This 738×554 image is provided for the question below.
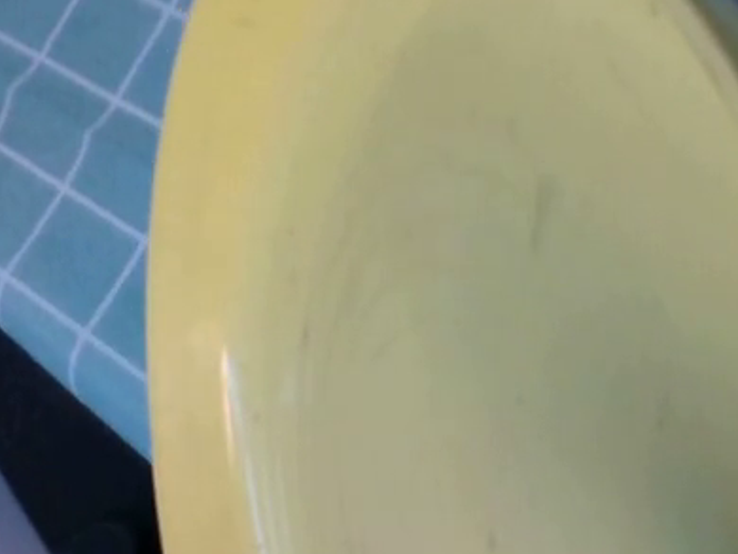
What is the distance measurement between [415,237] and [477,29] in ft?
0.138

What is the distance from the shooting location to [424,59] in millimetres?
192

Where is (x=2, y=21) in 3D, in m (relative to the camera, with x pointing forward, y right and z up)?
(0.512, -0.159, 0.111)

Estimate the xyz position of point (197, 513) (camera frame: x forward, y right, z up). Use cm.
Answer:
(25.8, -3.9, -5.4)

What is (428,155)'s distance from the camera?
197 mm

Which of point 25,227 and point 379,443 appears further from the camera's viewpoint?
point 25,227

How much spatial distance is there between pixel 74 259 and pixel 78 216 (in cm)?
1.8

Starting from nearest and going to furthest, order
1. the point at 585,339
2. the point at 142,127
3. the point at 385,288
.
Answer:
the point at 585,339 < the point at 385,288 < the point at 142,127

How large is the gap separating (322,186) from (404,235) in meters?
0.026

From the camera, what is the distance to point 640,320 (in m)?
0.157

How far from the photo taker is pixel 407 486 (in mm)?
216

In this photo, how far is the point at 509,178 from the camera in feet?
0.591

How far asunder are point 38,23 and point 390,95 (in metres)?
0.338

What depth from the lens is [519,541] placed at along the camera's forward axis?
0.620 feet

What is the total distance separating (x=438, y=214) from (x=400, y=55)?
0.028 meters

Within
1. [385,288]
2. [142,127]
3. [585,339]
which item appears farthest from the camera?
[142,127]

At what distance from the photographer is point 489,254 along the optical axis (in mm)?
188

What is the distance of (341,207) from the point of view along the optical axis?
223 millimetres

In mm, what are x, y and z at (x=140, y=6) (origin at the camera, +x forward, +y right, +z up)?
(470, -91, 108)

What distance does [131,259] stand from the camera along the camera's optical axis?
1.413ft

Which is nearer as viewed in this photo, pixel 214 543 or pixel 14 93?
pixel 214 543

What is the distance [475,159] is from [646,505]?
0.062 m

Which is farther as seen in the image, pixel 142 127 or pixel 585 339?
pixel 142 127
